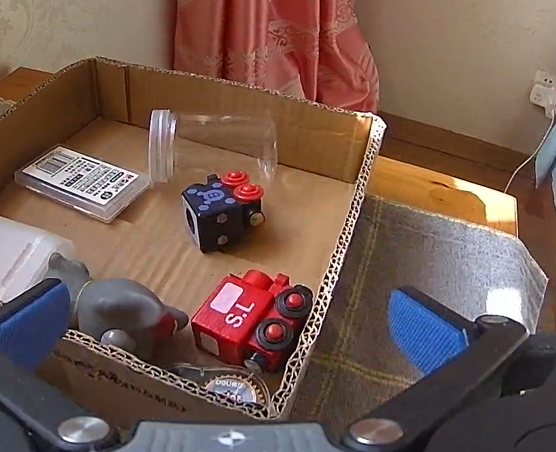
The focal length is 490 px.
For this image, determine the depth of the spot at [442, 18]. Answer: About 48.2 inches from the camera.
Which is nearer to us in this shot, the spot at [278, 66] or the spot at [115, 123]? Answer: the spot at [115, 123]
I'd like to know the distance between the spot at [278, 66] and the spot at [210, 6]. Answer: Looks like 9.5 inches.
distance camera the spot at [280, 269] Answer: It's 12.2 inches away.
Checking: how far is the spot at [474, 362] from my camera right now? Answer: Estimated at 3.0 inches.
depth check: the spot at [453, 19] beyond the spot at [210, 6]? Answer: Yes.
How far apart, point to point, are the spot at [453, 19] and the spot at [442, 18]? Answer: Straight line: 1.2 inches.
